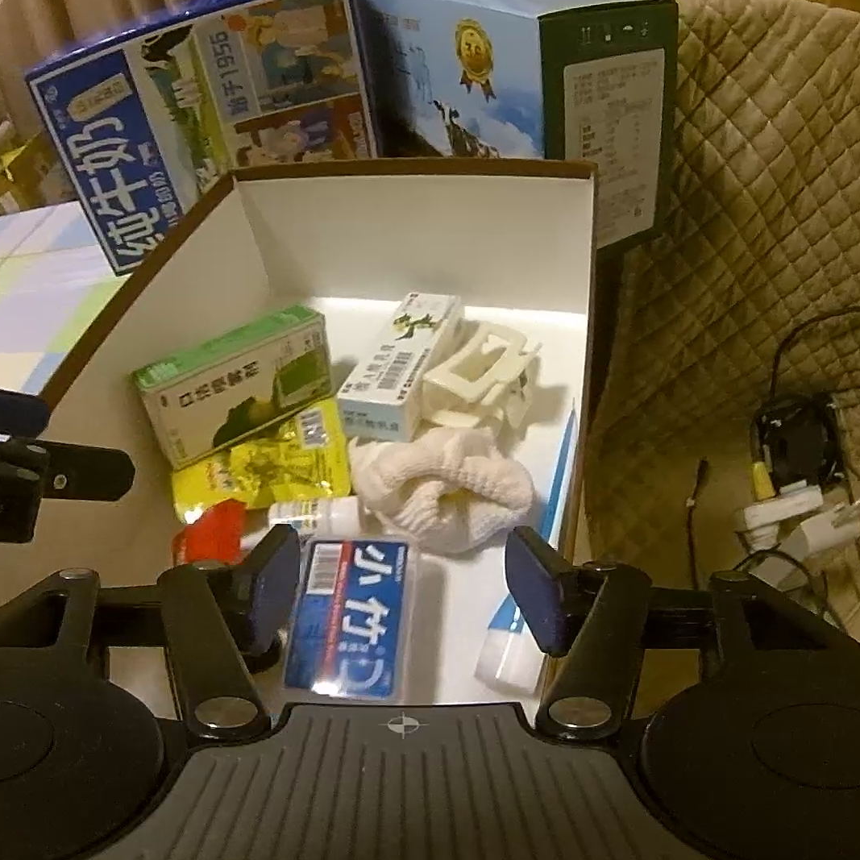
**Dragging the cardboard box seen at x=249, y=74 to the right in the image: toward the centre or away from the centre?**
Toward the centre

**To centre the cardboard box seen at x=249, y=74, which direction would be counterproductive to pan, left or right?**
Right

